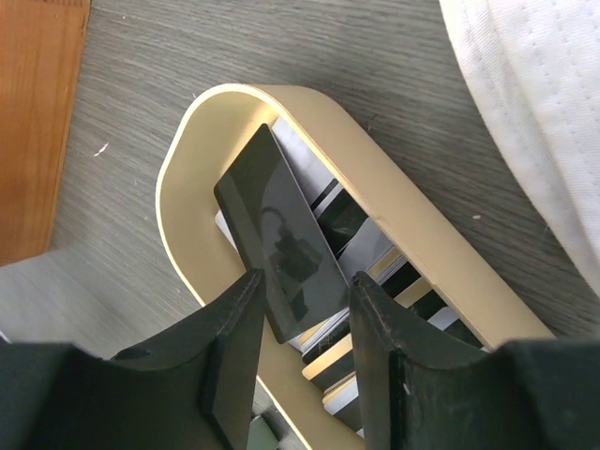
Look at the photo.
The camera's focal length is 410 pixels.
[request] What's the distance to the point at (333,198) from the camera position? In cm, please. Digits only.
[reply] 15.5
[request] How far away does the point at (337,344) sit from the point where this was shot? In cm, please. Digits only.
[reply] 16.7
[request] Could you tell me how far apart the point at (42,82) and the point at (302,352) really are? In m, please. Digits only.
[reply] 0.239
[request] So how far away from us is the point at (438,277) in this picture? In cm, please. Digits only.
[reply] 11.4
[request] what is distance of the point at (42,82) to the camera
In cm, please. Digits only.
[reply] 26.6
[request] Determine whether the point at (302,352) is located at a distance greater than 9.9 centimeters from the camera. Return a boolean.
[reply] True
